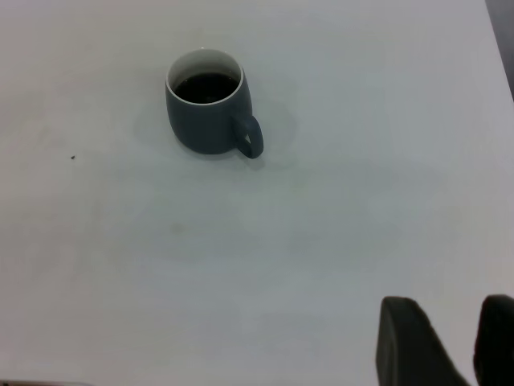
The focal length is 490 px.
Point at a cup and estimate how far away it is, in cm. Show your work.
Location: (218, 126)
Edge pixels: (194, 50), (222, 152)
Size in the image = sqrt((222 - 194)**2 + (152 - 50)**2) = 106 px
Real size ~ 11.7 cm
Distance from the camera = focal length * real size / size in the image = 490 * 11.7 / 106 = 54.1 cm
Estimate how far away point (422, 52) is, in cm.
64.7
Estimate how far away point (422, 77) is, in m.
0.62
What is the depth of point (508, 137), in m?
0.58
